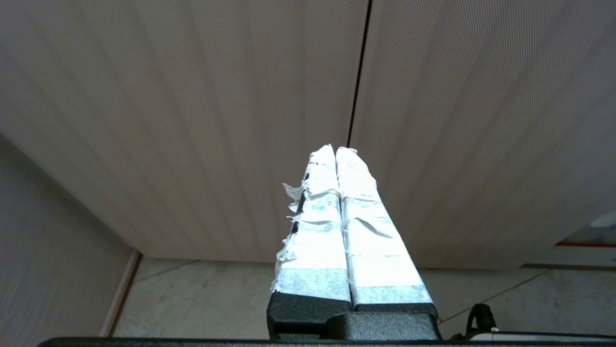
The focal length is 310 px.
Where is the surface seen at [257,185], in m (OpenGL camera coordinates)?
(-0.075, -0.011, -0.451)

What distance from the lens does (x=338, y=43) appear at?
26.9cm

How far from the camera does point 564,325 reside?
68.5 cm

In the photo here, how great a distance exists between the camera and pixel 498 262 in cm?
67.3

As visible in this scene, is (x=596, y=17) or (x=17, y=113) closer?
(x=596, y=17)

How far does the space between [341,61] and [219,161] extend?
21.1cm

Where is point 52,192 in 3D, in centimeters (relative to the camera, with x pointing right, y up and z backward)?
(-42.4, -2.5, -51.2)

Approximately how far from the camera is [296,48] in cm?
27.5

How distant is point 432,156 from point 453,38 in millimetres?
158

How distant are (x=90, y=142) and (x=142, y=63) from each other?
0.166m

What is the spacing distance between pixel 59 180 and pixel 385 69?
19.53 inches

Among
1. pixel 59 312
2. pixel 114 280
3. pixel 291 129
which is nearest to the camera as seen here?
pixel 291 129

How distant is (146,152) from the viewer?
0.403 meters

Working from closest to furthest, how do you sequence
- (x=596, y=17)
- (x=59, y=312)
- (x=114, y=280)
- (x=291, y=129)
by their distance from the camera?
(x=596, y=17)
(x=291, y=129)
(x=59, y=312)
(x=114, y=280)

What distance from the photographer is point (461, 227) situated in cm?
54.1

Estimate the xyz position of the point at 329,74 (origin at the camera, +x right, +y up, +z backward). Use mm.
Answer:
(19, 97, -295)

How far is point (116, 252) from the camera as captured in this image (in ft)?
2.241

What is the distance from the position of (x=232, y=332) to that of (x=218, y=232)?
0.244 meters

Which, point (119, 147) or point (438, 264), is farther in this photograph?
point (438, 264)

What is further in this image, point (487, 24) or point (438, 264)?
point (438, 264)

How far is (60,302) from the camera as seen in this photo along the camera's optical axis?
53.8cm

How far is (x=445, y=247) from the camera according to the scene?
24.13 inches

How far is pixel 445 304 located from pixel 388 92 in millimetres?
591
